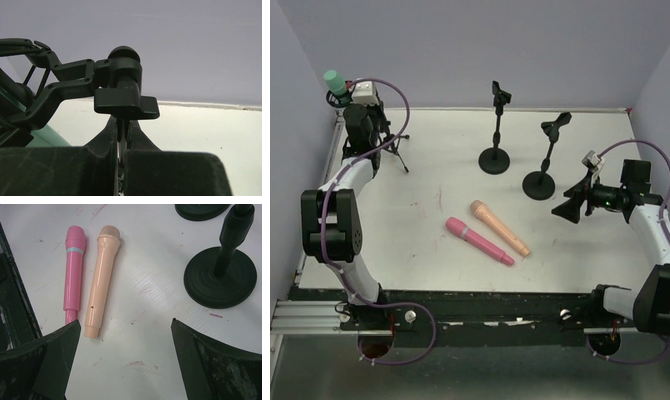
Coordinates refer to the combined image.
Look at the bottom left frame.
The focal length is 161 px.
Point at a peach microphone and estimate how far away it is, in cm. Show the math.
Location: (101, 281)
Edges: (94, 337), (111, 225)
Span in pixels = √((111 - 94)² + (337 - 225)²) = 113 px
Real span ≈ 23.0 cm
Depth = focal length × real span / span in pixels = 161 × 23.0 / 113 = 32.8 cm
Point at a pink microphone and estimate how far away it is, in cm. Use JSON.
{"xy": [73, 273], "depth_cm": 34.5}
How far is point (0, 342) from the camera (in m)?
0.399
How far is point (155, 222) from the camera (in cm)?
34.9
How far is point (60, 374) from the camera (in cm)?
10.9
